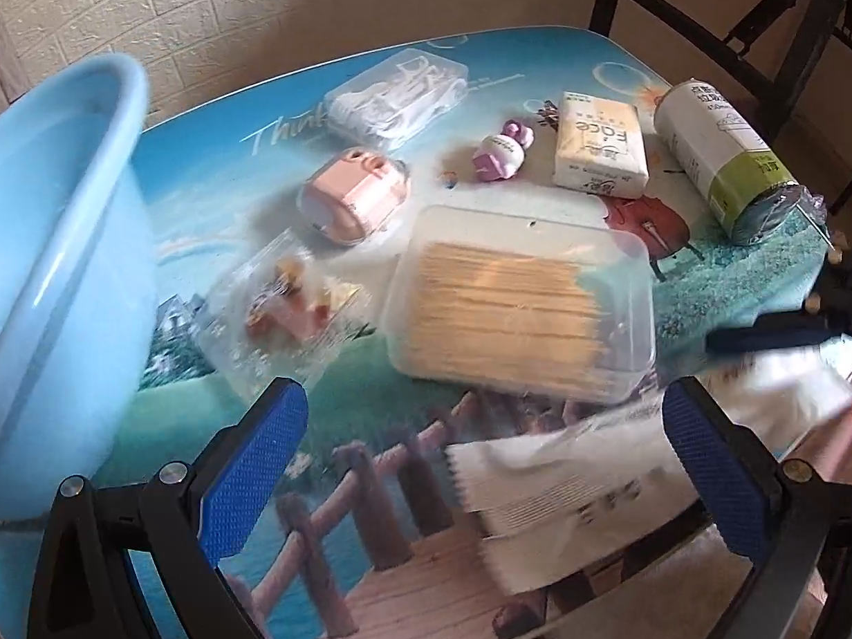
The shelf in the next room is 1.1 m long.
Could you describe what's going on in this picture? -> A gripper with blue pads reaches over a table printed with a colourful outdoor scene. Small household items are spread across it, including clear plastic boxes, packets and a roll, with a big basin at the left edge.
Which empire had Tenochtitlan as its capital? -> Tenochtitlan was the capital of the Aztec Empire.
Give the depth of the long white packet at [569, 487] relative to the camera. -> Close to 13.1 cm.
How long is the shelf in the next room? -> 1.1 m
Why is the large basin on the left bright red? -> The basin on the left is actually light blue, not red.
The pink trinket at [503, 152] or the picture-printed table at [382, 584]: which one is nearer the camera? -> The picture-printed table is closer to the camera.
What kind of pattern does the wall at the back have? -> A brick-like pattern
